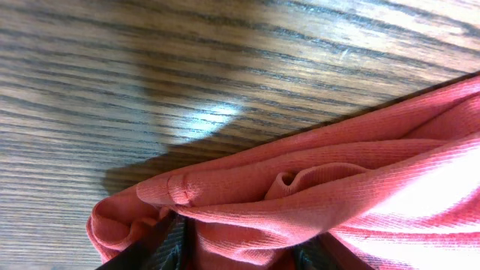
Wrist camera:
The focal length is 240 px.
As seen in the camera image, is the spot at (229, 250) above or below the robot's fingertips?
Below.
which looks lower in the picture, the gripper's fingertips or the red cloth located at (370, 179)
The gripper's fingertips.
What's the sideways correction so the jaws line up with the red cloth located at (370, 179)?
3.5 cm to the right.
